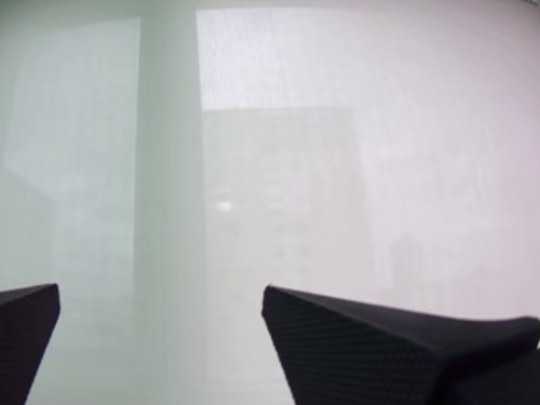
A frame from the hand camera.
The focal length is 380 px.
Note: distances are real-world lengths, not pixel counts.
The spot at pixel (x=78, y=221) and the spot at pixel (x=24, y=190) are 14.4 centimeters apart.
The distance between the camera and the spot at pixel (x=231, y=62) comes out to 74.4 centimeters.
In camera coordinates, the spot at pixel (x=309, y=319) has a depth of 8.6 centimeters.
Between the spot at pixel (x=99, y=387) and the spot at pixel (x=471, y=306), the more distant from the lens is the spot at pixel (x=471, y=306).
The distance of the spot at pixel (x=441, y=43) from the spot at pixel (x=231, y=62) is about 55.6 centimeters.
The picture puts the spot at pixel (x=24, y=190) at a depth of 62.1 centimeters.
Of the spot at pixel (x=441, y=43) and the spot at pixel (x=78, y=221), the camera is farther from the spot at pixel (x=441, y=43).
